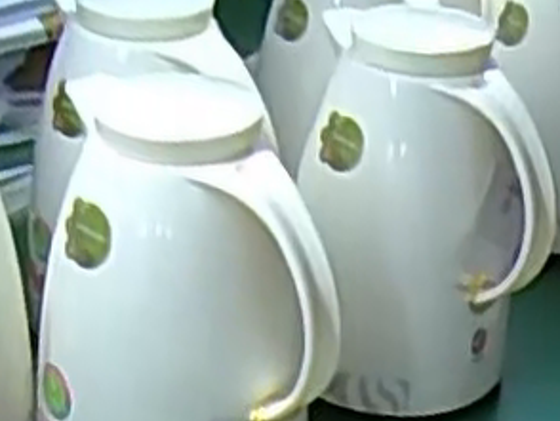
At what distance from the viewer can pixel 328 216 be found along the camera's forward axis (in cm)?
85.3

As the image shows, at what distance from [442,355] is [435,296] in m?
0.042

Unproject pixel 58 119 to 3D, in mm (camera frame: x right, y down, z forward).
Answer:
(-144, -59, 853)

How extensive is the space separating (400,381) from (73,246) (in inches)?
10.73

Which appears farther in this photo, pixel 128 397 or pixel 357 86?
pixel 357 86

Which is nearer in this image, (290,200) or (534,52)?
(290,200)

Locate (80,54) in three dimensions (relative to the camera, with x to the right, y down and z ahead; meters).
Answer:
(-0.129, -0.101, 0.855)

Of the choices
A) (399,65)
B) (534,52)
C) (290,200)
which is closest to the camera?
(290,200)

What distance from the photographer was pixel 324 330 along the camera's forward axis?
0.703m

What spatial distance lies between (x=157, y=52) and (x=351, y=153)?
141 mm

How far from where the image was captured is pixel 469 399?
88.7 centimetres

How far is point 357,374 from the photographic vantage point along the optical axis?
873 mm

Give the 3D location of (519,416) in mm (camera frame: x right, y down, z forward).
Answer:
(172, 148, 946)

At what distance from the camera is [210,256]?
2.233 feet

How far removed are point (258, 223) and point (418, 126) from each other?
0.184m

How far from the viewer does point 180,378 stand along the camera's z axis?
2.325 ft

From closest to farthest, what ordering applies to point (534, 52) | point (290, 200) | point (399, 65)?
point (290, 200)
point (399, 65)
point (534, 52)

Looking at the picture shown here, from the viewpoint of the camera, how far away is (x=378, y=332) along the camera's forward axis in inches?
34.15

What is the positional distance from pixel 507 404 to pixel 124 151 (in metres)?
0.395

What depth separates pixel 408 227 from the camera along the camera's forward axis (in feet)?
2.785

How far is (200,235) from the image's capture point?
0.676 m

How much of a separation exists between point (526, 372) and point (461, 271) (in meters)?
0.154
